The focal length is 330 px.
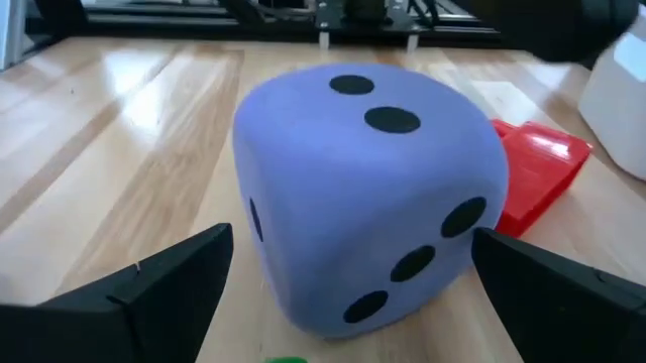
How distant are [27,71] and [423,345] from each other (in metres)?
0.41

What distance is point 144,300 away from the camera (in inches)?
2.48

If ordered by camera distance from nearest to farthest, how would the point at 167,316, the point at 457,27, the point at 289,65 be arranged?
the point at 167,316 < the point at 289,65 < the point at 457,27

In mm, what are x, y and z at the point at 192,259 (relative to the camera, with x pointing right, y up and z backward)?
(-32, -19, -80)

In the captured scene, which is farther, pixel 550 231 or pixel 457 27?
pixel 457 27

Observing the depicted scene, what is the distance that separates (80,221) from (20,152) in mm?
93

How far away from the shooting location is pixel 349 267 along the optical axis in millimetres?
88

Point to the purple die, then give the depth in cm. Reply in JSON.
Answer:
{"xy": [363, 192], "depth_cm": 7.9}

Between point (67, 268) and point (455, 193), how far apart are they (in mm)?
167

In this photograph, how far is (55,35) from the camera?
0.39 meters

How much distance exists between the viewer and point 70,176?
0.20 metres

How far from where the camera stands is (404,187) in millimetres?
80

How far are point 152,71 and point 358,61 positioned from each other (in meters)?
0.21

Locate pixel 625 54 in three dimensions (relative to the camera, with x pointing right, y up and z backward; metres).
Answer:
(0.213, 0.091, -0.231)

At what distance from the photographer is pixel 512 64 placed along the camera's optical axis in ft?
1.23

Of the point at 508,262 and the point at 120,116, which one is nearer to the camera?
the point at 508,262

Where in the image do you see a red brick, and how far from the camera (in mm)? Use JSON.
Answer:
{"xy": [540, 166], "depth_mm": 171}

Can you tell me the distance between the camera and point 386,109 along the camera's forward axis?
94 mm

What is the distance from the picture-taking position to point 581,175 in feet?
0.70
